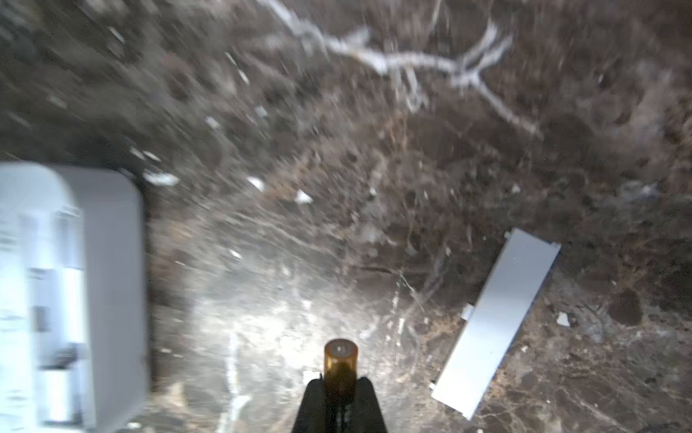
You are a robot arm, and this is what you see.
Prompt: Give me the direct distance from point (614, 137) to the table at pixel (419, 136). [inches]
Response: 3.7

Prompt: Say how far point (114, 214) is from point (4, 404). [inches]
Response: 3.8

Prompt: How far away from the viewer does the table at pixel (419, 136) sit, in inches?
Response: 6.3

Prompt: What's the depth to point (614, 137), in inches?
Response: 6.0

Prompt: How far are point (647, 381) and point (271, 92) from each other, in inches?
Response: 9.6

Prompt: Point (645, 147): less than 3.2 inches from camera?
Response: No

